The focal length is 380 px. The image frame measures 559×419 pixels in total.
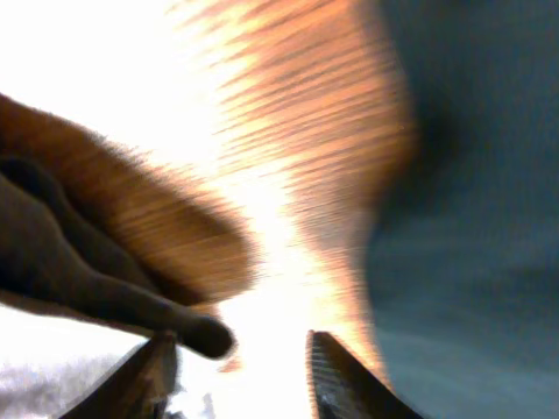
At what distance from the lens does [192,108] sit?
9.2 centimetres

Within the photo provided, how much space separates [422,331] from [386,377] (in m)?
0.03

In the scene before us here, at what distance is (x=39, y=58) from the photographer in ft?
0.28

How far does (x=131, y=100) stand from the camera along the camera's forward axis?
9.2 centimetres

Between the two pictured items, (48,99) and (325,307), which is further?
(325,307)

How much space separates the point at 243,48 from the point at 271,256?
0.204 ft

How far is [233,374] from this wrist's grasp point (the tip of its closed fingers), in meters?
0.08

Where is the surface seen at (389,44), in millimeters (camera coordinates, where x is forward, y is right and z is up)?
(81, 23, 35)

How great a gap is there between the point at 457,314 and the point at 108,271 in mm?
108

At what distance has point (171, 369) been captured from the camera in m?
0.09

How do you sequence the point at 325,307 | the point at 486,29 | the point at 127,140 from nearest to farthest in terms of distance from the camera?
the point at 486,29
the point at 127,140
the point at 325,307

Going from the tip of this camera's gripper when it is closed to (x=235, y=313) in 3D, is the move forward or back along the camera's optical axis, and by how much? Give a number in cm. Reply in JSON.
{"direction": "forward", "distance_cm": 4.3}

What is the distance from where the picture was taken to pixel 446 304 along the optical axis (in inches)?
4.64

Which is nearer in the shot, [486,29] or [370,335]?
[486,29]

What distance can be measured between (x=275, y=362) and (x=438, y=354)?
0.06m

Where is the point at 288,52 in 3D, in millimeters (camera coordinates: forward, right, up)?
(83, 2, 35)

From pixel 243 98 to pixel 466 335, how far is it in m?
0.10

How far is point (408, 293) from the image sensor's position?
11.9 cm

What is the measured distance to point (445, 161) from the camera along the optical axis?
0.10 meters

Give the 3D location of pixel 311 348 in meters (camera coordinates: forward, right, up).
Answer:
(0.092, 0.007, -0.034)

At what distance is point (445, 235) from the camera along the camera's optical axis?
4.15 inches

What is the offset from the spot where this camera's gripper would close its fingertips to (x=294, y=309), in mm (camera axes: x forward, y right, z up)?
(38, 14, 0)

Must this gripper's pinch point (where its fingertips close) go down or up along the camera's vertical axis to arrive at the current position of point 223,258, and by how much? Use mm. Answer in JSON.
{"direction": "up", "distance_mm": 18}

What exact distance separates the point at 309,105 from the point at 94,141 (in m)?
0.06

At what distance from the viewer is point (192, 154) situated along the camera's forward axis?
0.328 ft

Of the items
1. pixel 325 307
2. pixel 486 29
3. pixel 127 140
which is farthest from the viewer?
pixel 325 307
